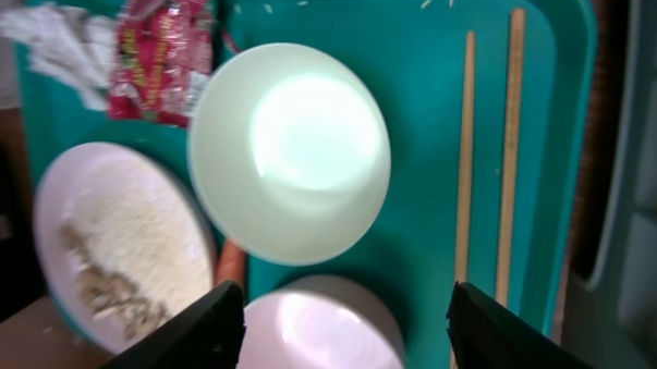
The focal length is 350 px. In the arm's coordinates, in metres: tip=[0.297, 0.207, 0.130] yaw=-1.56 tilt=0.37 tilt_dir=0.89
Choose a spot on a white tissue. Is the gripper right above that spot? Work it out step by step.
White tissue: pixel (69, 37)
Spot straight below the gripper: (409, 188)
Error right in the picture ≈ -0.226 m
Error up in the picture ≈ 0.095 m
Picture right, in the arm's axes = (cos(yaw), sin(yaw)) = (cos(-1.56), sin(-1.56)) = (0.011, -1.000)
Picture up, in the arm's axes = (-sin(yaw), cos(yaw)) = (1.000, 0.011)
Move = error right × picture right + error up × picture up = -0.226 × (0.011, -1.000) + 0.095 × (1.000, 0.011) = (0.093, 0.227) m
Target = tip + move = (0.297, 0.207) + (0.093, 0.227) = (0.390, 0.434) m
Distance to move = √(0.093² + 0.227²) = 0.245 m
Lined up (within 0.02 m)? 0.245 ≥ 0.02, so no
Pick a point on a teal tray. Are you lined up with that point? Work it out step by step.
Teal tray: pixel (362, 20)
Spot straight below the gripper: (409, 188)
Error right in the picture ≈ -0.032 m
Error up in the picture ≈ 0.100 m
Picture right, in the arm's axes = (cos(yaw), sin(yaw)) = (cos(-1.56), sin(-1.56)) = (0.011, -1.000)
Picture up, in the arm's axes = (-sin(yaw), cos(yaw)) = (1.000, 0.011)
Move = error right × picture right + error up × picture up = -0.032 × (0.011, -1.000) + 0.100 × (1.000, 0.011) = (0.100, 0.033) m
Target = tip + move = (0.297, 0.207) + (0.100, 0.033) = (0.397, 0.240) m
Distance to move = √(0.100² + 0.033²) = 0.105 m
Lined up (within 0.02 m)? 0.105 ≥ 0.02, so no
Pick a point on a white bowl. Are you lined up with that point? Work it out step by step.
White bowl: pixel (289, 144)
Spot straight below the gripper: (409, 188)
Error right in the picture ≈ -0.078 m
Error up in the picture ≈ 0.026 m
Picture right, in the arm's axes = (cos(yaw), sin(yaw)) = (cos(-1.56), sin(-1.56)) = (0.011, -1.000)
Picture up, in the arm's axes = (-sin(yaw), cos(yaw)) = (1.000, 0.011)
Move = error right × picture right + error up × picture up = -0.078 × (0.011, -1.000) + 0.026 × (1.000, 0.011) = (0.025, 0.078) m
Target = tip + move = (0.297, 0.207) + (0.025, 0.078) = (0.322, 0.285) m
Distance to move = √(0.025² + 0.078²) = 0.082 m
Lined up (within 0.02 m)? 0.082 ≥ 0.02, so no
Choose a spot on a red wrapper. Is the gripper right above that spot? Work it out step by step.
Red wrapper: pixel (163, 65)
Spot straight below the gripper: (409, 188)
Error right in the picture ≈ -0.165 m
Error up in the picture ≈ 0.077 m
Picture right, in the arm's axes = (cos(yaw), sin(yaw)) = (cos(-1.56), sin(-1.56)) = (0.011, -1.000)
Picture up, in the arm's axes = (-sin(yaw), cos(yaw)) = (1.000, 0.011)
Move = error right × picture right + error up × picture up = -0.165 × (0.011, -1.000) + 0.077 × (1.000, 0.011) = (0.075, 0.166) m
Target = tip + move = (0.297, 0.207) + (0.075, 0.166) = (0.372, 0.373) m
Distance to move = √(0.075² + 0.166²) = 0.182 m
Lined up (within 0.02 m)? 0.182 ≥ 0.02, so no
